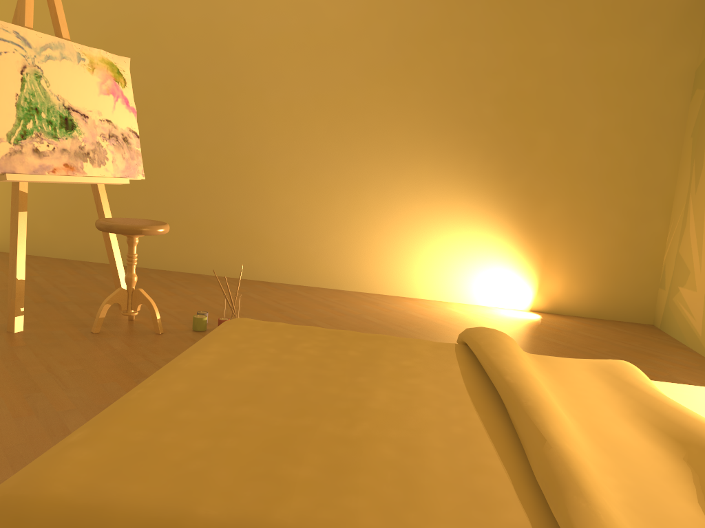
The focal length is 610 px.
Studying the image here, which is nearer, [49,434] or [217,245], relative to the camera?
[49,434]

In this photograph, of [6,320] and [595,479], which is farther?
[6,320]

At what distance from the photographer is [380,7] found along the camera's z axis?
14.3 feet

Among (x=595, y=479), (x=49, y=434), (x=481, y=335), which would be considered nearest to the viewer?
(x=595, y=479)

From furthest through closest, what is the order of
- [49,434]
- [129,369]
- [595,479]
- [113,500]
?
[129,369], [49,434], [595,479], [113,500]

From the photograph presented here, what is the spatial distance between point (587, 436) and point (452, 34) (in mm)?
3729

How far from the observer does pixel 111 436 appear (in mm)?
993

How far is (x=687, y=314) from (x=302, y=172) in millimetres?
2805

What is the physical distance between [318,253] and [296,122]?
3.27ft

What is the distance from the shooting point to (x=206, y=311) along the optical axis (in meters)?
3.63

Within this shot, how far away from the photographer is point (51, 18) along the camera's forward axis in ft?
10.5

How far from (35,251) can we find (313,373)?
14.1ft

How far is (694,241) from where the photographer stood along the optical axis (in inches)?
155

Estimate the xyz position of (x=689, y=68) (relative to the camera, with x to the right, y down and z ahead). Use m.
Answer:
(2.32, -1.35, 4.20)

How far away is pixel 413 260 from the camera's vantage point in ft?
15.0

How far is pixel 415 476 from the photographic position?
37.6 inches

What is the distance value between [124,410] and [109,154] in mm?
2654

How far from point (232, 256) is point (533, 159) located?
2368 millimetres

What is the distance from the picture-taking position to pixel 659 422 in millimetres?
1226

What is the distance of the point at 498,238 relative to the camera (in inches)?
177

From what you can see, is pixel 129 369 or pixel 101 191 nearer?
pixel 129 369

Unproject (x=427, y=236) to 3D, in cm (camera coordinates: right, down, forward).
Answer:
(56, -21, 455)

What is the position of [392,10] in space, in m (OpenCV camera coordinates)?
(0.29, -1.81, 4.36)
